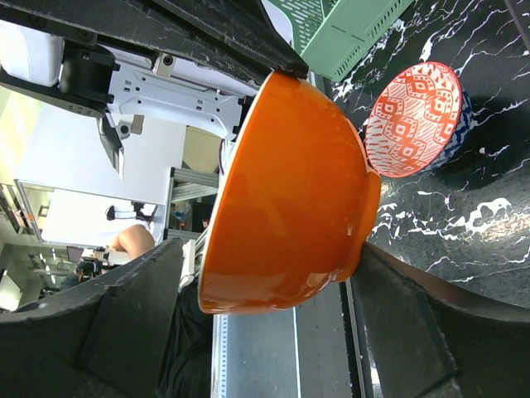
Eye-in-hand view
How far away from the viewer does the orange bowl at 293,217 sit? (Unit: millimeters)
Around 106 millimeters.
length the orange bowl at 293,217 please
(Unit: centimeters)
Around 8.6 centimeters.
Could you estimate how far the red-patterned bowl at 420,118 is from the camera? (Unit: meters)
Around 0.366 meters.
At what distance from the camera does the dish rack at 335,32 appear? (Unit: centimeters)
Around 46.3 centimeters.
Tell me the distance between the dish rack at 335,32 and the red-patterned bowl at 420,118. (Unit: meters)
Around 0.193 meters.
